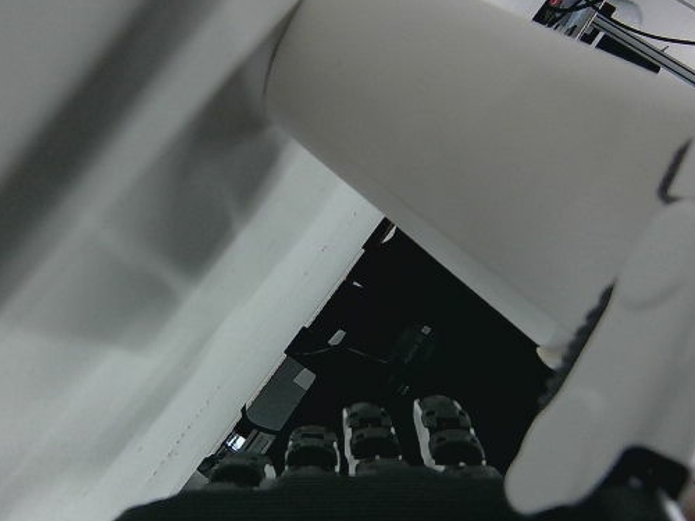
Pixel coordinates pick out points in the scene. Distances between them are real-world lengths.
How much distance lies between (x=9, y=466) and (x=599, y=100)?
0.562 feet

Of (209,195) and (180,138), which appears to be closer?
(180,138)

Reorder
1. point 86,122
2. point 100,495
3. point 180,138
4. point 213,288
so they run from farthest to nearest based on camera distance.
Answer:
point 100,495 > point 213,288 > point 180,138 > point 86,122

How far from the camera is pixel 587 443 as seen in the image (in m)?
0.075

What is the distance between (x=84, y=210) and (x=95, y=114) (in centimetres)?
2.4

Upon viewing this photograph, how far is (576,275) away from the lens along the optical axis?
0.130 meters

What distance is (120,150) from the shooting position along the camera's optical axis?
128mm

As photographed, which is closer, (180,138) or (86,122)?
(86,122)

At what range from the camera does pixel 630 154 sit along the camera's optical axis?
125 mm

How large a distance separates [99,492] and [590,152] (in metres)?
0.241

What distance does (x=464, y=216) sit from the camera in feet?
0.472

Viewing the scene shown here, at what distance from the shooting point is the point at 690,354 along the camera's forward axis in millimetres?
74

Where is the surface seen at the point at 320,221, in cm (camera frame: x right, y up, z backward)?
(-1.4, 2.0, -33.3)

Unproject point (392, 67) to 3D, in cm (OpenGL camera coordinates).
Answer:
(1.0, 4.3, -14.6)

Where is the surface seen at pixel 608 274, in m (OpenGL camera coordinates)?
(0.050, -0.003, -0.126)

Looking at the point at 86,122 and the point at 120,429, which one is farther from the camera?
the point at 120,429

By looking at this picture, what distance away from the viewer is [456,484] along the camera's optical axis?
0.312 ft

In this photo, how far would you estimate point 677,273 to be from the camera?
0.076 meters

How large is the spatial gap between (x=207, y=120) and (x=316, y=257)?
23.7 centimetres

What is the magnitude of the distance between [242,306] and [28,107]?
0.670ft

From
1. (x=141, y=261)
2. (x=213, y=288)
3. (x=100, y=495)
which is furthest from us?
(x=100, y=495)

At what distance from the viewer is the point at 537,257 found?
0.135 metres

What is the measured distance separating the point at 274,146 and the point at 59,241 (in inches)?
3.56
